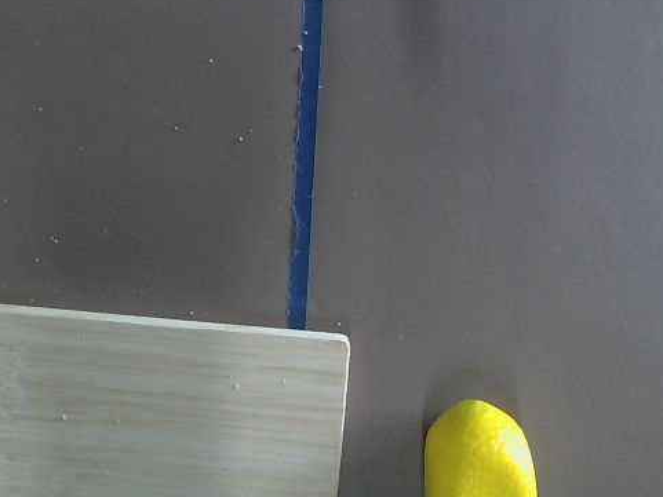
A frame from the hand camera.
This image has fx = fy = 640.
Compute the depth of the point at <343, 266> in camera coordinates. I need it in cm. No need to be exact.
about 34 centimeters
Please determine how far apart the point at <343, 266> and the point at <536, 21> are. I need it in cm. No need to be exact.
about 16 centimeters
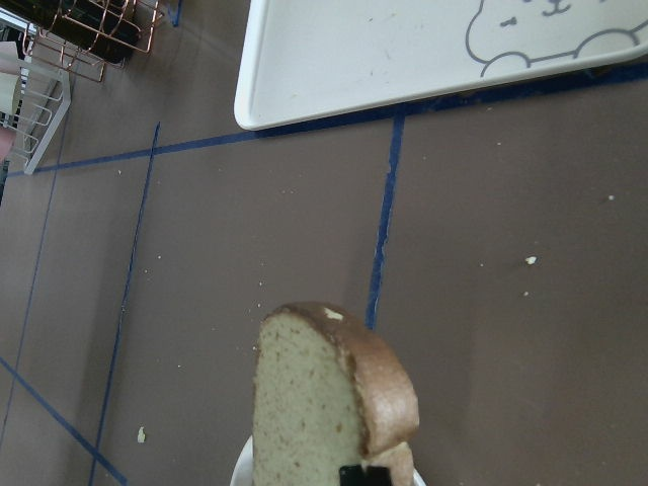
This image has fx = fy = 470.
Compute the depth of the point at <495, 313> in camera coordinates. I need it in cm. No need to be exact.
about 28 centimeters
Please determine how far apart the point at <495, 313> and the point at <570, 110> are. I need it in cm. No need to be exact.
about 12 centimeters
